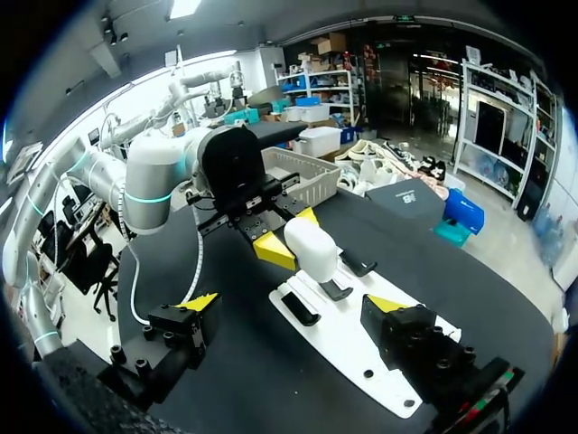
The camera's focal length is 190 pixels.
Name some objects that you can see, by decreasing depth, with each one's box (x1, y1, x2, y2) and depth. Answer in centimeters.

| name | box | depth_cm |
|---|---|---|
| blue plastic bin | [340, 127, 355, 145] | 302.8 |
| blue plastic bin | [295, 97, 321, 107] | 232.2 |
| white plastic bin | [300, 105, 330, 122] | 223.3 |
| white plastic bin | [294, 127, 341, 157] | 160.8 |
| dark gray box | [366, 178, 445, 230] | 64.7 |
| beige plastic crate | [262, 147, 340, 230] | 42.5 |
| white board | [269, 260, 461, 419] | 23.0 |

